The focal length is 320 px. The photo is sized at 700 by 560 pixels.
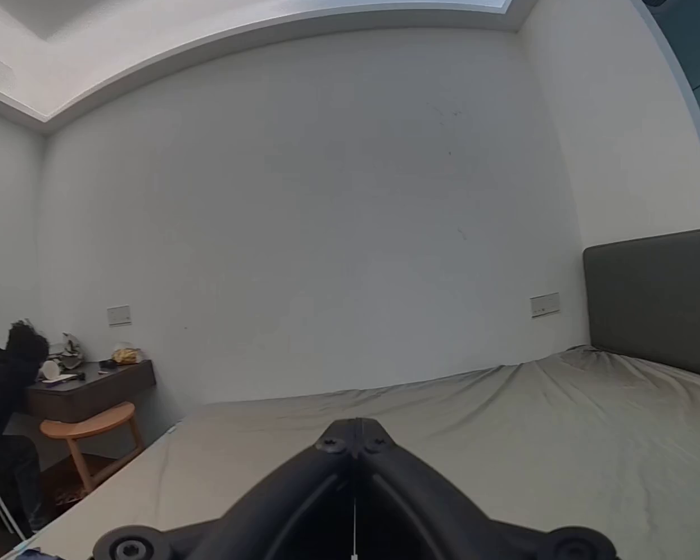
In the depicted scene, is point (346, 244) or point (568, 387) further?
point (346, 244)

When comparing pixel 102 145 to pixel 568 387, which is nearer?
pixel 568 387

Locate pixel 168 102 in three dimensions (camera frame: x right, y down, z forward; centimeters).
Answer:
(-102.8, -100.6, 143.9)

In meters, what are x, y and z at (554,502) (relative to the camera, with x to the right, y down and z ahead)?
(0.414, 0.453, 0.457)

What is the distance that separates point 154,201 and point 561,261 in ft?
6.903

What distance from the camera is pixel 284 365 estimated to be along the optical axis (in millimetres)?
1417

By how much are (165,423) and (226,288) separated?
85.5 cm

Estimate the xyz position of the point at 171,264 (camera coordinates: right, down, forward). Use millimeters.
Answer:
(-886, -78, 1433)

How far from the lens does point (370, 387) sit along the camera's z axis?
1404 millimetres

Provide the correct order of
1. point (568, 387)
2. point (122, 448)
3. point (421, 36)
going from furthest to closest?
point (421, 36) → point (122, 448) → point (568, 387)

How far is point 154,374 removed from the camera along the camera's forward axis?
1439mm

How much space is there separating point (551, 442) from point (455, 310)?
2.582 feet

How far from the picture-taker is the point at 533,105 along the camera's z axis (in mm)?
1394

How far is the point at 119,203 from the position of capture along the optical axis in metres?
1.442

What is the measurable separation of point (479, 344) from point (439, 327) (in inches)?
8.51

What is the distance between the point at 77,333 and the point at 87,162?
3.445 feet

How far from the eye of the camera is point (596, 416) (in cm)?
70.6

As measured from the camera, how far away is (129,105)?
1447 mm

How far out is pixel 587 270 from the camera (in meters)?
1.303

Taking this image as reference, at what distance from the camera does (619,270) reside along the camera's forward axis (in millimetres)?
1063

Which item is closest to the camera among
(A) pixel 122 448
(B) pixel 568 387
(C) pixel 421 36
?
(B) pixel 568 387

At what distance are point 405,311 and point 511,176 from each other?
0.855m
